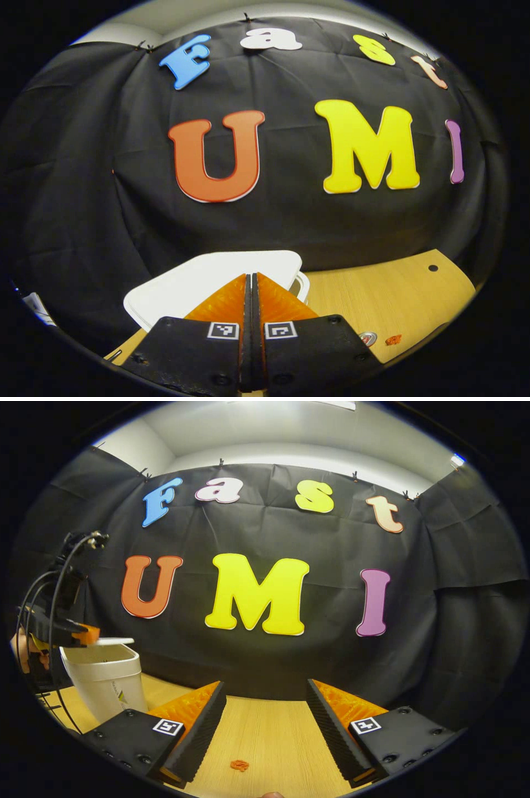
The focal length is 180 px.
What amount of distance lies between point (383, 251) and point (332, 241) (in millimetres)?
225

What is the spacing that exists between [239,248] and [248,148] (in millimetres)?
331

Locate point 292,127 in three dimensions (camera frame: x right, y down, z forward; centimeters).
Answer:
(7.7, -22.6, 45.3)

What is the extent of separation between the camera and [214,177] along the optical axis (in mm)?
478

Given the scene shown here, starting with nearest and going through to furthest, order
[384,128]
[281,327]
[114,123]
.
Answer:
[281,327]
[384,128]
[114,123]

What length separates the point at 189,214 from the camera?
1.642 feet

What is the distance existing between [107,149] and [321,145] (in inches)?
30.33

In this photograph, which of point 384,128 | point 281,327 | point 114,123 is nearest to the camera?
point 281,327

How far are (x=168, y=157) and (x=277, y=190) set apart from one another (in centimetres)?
35.8

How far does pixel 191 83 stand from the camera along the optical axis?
46.2 centimetres

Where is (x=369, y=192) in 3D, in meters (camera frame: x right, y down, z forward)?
(0.304, -0.021, 0.448)

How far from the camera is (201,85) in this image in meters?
0.461

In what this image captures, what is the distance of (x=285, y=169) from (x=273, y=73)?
37.7 centimetres

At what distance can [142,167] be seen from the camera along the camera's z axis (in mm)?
484

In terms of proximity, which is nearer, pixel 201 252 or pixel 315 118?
pixel 315 118

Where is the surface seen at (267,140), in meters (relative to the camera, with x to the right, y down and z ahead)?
(0.007, -0.183, 0.464)

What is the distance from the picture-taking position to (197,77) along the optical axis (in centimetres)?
45.9

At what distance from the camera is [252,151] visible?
46.8 cm

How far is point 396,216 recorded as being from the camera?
1.473 ft

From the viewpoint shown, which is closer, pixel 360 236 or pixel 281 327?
pixel 281 327

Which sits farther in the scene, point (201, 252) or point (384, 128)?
point (201, 252)

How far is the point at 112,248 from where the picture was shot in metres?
0.466

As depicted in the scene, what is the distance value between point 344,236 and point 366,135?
0.346 metres
